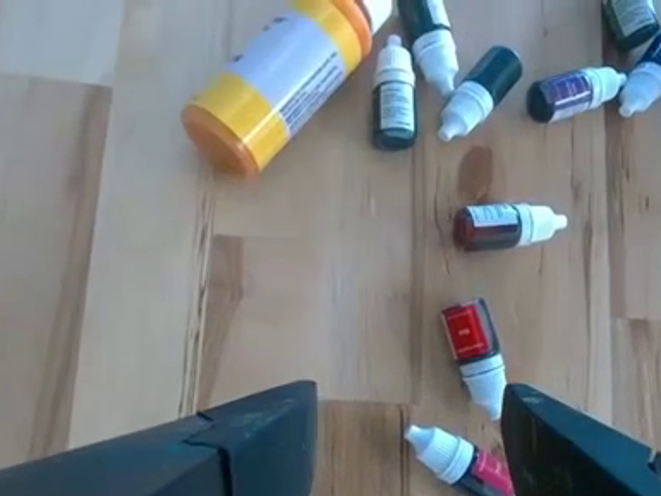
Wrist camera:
Which way is the loose bottles seen at x=481, y=335, left or right of the gripper jaws?
[a] left
[b] right
[b] right
How far in the gripper's pointing direction does the loose bottles seen at x=481, y=335 lie beyond the fingertips?
[a] 2.3 in
[b] 4.2 in
[b] 4.2 in
